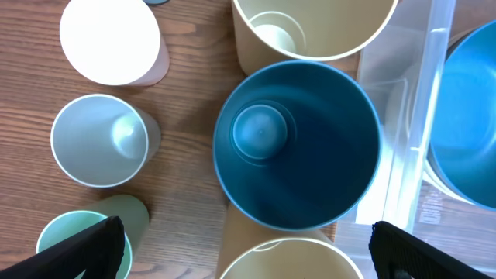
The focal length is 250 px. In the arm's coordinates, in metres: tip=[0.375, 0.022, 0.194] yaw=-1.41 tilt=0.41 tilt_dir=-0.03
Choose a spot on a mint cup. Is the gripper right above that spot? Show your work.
Mint cup: pixel (121, 205)
Spot straight below the gripper: (240, 198)
Offset right in the picture ≈ -0.112 m
Offset up in the picture ≈ -0.040 m
Picture right, in the arm's axes = (cos(yaw), sin(yaw)) = (cos(-1.41), sin(-1.41)) = (0.160, -0.987)
Picture up, in the arm's axes = (-sin(yaw), cos(yaw)) = (0.987, 0.160)
Move = offset right × picture right + offset up × picture up = -0.112 × (0.160, -0.987) + (-0.040) × (0.987, 0.160) = (-0.057, 0.104) m
Goal = tip + move = (0.375, 0.022) + (-0.057, 0.104) = (0.318, 0.126) m
Distance to move = √((-0.057)² + 0.104²) = 0.119 m
Lined up (within 0.02 m)? 0.119 ≥ 0.02, so no
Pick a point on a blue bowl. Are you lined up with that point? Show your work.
Blue bowl: pixel (297, 139)
Spot straight below the gripper: (240, 198)
Offset right in the picture ≈ 0.066 m
Offset up in the picture ≈ 0.026 m
Picture right, in the arm's axes = (cos(yaw), sin(yaw)) = (cos(-1.41), sin(-1.41)) = (0.160, -0.987)
Picture up, in the arm's axes = (-sin(yaw), cos(yaw)) = (0.987, 0.160)
Move = offset right × picture right + offset up × picture up = 0.066 × (0.160, -0.987) + 0.026 × (0.987, 0.160) = (0.036, -0.061) m
Goal = tip + move = (0.375, 0.022) + (0.036, -0.061) = (0.411, -0.039) m
Distance to move = √(0.036² + (-0.061)²) = 0.071 m
Lined up (within 0.02 m)? 0.071 ≥ 0.02, so no
